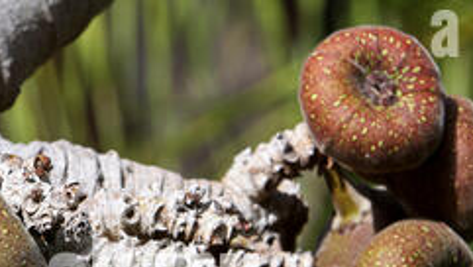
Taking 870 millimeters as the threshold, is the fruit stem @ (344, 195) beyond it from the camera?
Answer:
No.
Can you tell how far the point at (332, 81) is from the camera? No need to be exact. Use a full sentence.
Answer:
Measured from the camera, the point at (332, 81) is 454 millimeters away.
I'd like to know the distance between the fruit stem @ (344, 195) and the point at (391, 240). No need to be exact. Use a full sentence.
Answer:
The segment joining the fruit stem @ (344, 195) and the point at (391, 240) has a length of 32 millimeters.
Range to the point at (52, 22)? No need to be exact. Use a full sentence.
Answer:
From the look of it, the point at (52, 22) is 510 millimeters from the camera.
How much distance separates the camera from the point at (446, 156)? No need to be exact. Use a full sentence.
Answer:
The range from the camera to the point at (446, 156) is 459 millimeters.
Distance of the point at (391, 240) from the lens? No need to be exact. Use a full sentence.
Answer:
The range from the camera to the point at (391, 240) is 445 millimeters.
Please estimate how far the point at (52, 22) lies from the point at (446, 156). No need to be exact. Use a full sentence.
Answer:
A string stretched from the point at (52, 22) to the point at (446, 156) would measure 124 millimeters.
